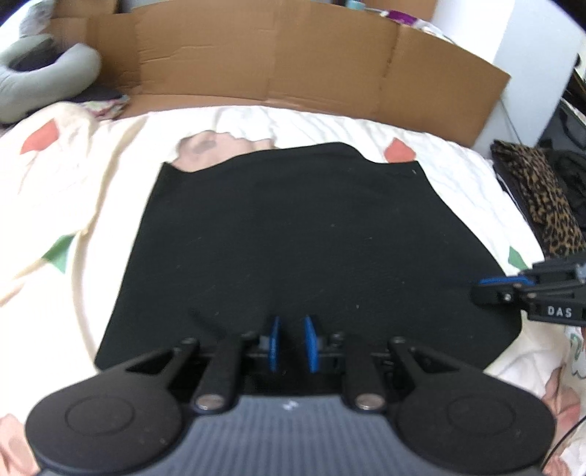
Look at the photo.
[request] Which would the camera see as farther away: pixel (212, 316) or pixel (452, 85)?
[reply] pixel (452, 85)
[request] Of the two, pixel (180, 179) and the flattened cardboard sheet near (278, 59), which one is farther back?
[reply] flattened cardboard sheet near (278, 59)
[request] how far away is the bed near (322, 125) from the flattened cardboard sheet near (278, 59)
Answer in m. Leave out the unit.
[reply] 0.147
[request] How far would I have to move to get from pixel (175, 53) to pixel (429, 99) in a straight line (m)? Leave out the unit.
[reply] 0.483
